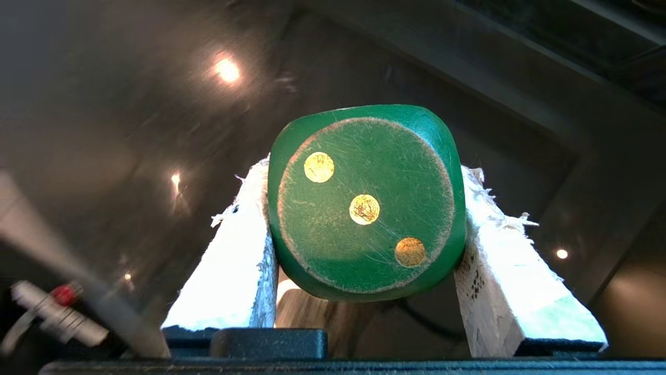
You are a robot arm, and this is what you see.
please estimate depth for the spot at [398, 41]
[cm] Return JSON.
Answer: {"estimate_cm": 56.6}
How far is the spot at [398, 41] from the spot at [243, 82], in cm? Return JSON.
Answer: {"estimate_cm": 28.3}
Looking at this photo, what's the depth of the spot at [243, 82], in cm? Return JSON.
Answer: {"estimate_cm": 60.2}
